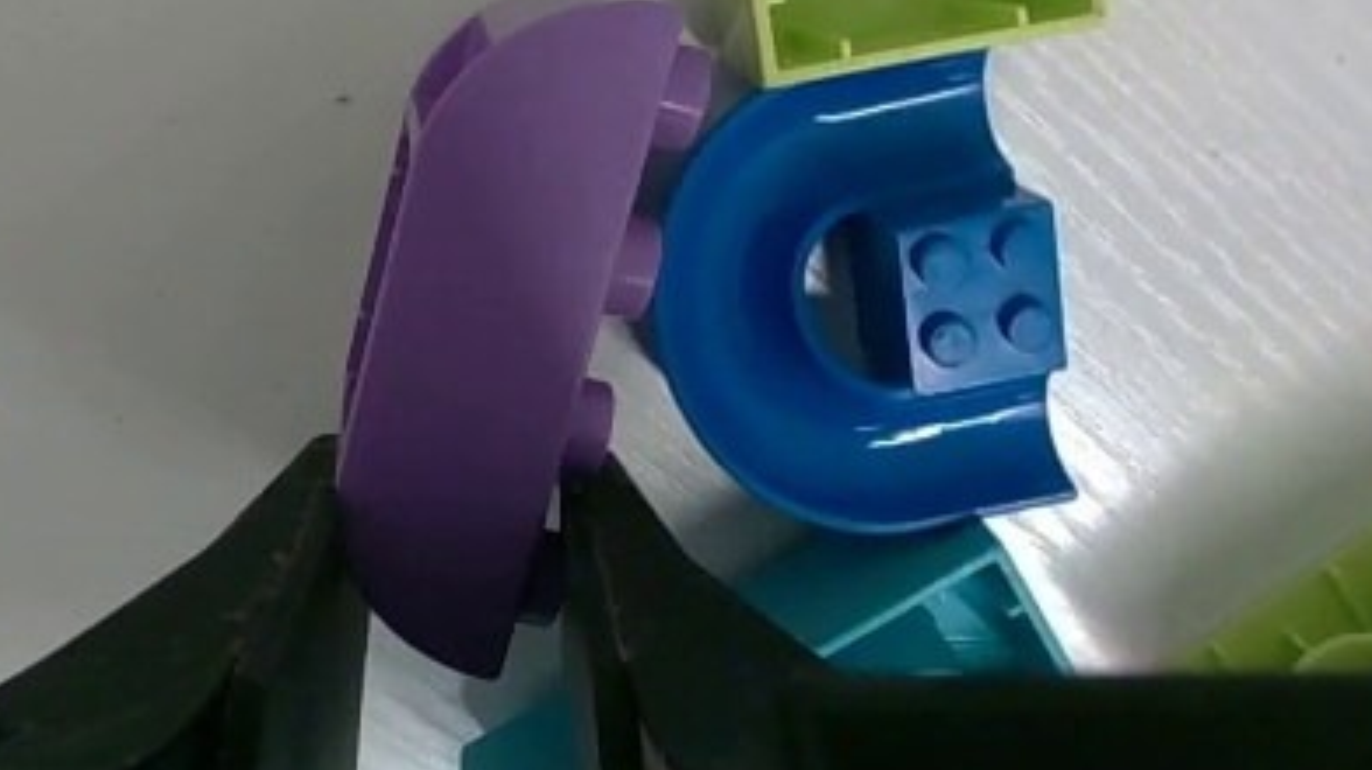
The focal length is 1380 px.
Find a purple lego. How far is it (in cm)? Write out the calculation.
Position in the image: (509, 243)
Edges: (369, 282), (591, 345)
Apparent size = sqrt((591 - 369)**2 + (345 - 282)**2) = 231 px
Real size ~ 2.0 cm
Depth = focal length * real size / apparent size = 1380 * 2.0 / 231 = 11.9 cm
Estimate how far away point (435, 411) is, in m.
0.123
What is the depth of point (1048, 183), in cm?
14.9
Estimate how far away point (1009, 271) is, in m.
0.133
